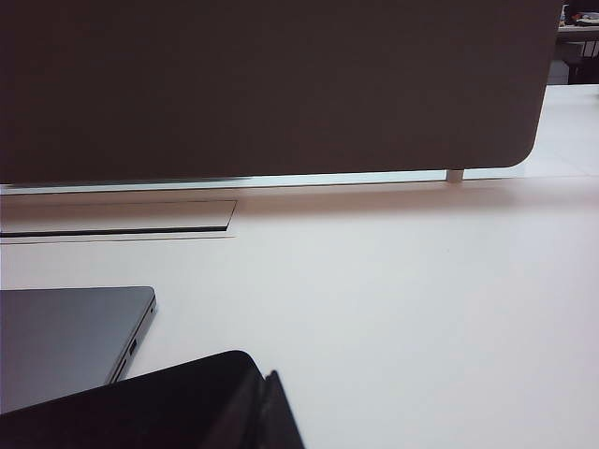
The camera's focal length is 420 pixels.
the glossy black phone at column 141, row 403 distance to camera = 28.0cm
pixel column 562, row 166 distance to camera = 68.2cm
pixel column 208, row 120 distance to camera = 58.1cm
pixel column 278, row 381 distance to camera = 30.6cm
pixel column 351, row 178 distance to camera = 66.5cm
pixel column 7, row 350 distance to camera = 31.7cm
